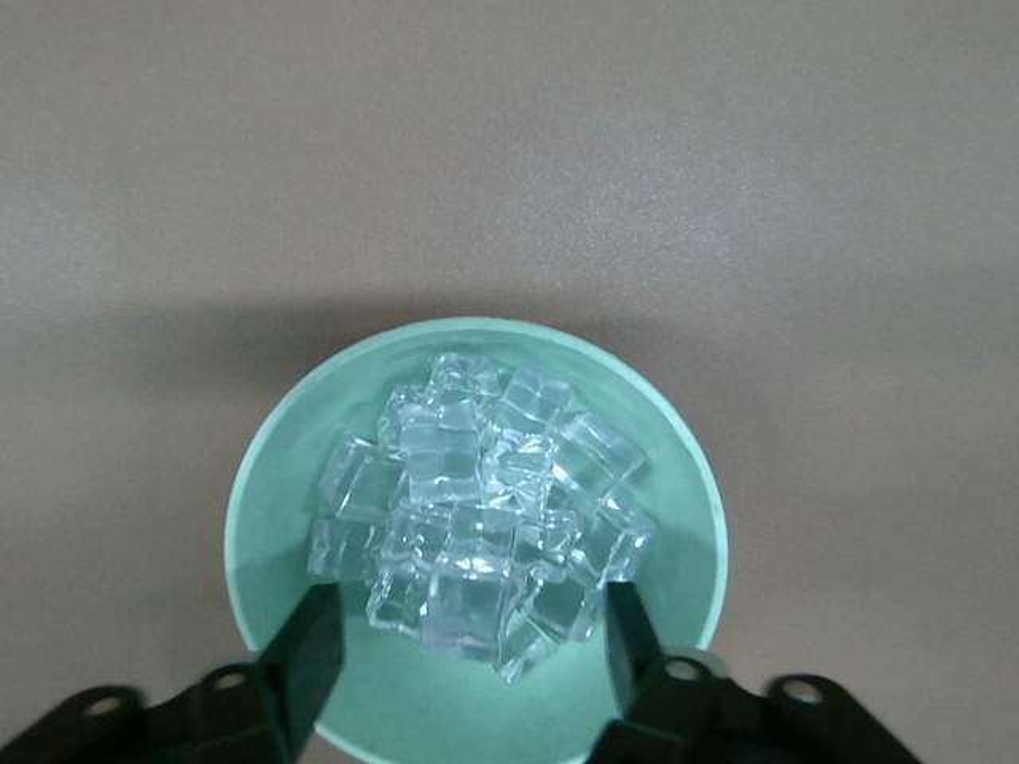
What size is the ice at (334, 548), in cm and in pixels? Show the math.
Real span ≈ 1.9 cm
Edges: (311, 546), (373, 553)
Span in pixels = √((373 - 311)² + (553 - 546)²) = 62 px
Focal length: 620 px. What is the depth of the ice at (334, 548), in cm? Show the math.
Depth = focal length · real span / span in pixels = 620 · 1.9 / 62 = 19.0 cm
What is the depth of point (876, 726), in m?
0.095
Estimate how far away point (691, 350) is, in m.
0.208
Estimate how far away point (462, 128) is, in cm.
19.6
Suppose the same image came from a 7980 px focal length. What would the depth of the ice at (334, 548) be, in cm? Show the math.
Depth = focal length · real span / span in pixels = 7980 · 1.9 / 62 = 244.5 cm
